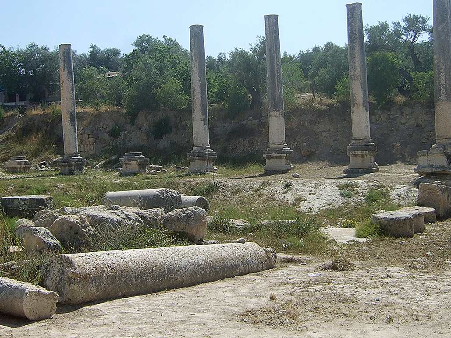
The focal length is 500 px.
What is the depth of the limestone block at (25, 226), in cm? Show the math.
Endpoints: (22, 218), (22, 238)
Actual size ~ 30.7 cm
Apparent size = 238 - 218 = 20 px
Distance from the camera = focal length * actual size / apparent size = 500 * 30.7 / 20 = 767.5 cm
